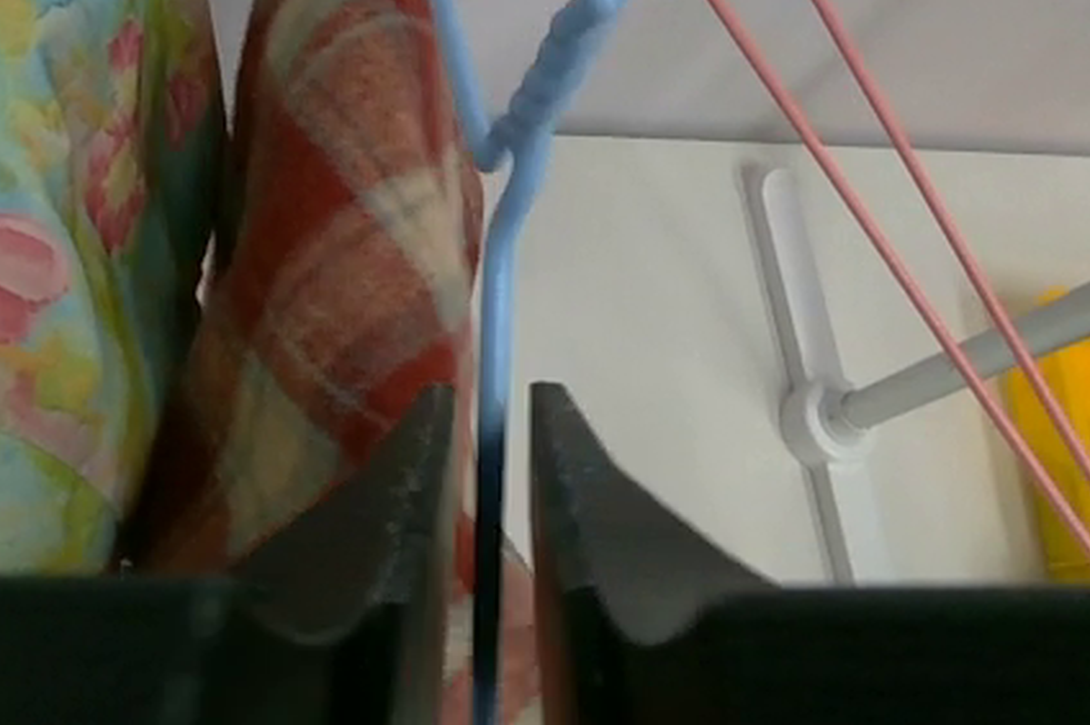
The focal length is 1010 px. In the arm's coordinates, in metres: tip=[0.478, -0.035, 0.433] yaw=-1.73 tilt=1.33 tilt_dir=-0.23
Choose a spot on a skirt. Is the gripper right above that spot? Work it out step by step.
Skirt: pixel (340, 250)
Going straight down, the gripper lands at: (263, 644)
Gap right in the image ≈ -0.020 m (measured in the arm's xy plane; from this camera angle, the point appears right of the landing spot)
Gap up in the image ≈ 0.037 m
Image right, in the arm's axes = (cos(yaw), sin(yaw)) = (cos(-1.73), sin(-1.73)) = (-0.159, -0.987)
Image up, in the arm's axes = (-sin(yaw), cos(yaw)) = (0.987, -0.159)
Move = gap right * image right + gap up * image up = -0.020 * (-0.159, -0.987) + 0.037 * (0.987, -0.159) = (0.040, 0.014) m
Target = tip + move = (0.478, -0.035) + (0.040, 0.014) = (0.518, -0.021) m
Length of the move = sqrt(0.040^2 + 0.014^2) = 0.042 m
Lined up (within 0.02 m)? 0.042 >= 0.02, so no
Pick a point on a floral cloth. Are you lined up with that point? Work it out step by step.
Floral cloth: pixel (8, 224)
Going straight down, the gripper lands at: (263, 644)
Gap right in the image ≈ -0.087 m
Gap up in the image ≈ 0.054 m
Image right, in the arm's axes = (cos(yaw), sin(yaw)) = (cos(-1.73), sin(-1.73)) = (-0.159, -0.987)
Image up, in the arm's axes = (-sin(yaw), cos(yaw)) = (0.987, -0.159)
Move = gap right * image right + gap up * image up = -0.087 * (-0.159, -0.987) + 0.054 * (0.987, -0.159) = (0.067, 0.077) m
Target = tip + move = (0.478, -0.035) + (0.067, 0.077) = (0.545, 0.042) m
Length of the move = sqrt(0.067^2 + 0.077^2) = 0.102 m
Lined up (within 0.02 m)? 0.102 >= 0.02, so no
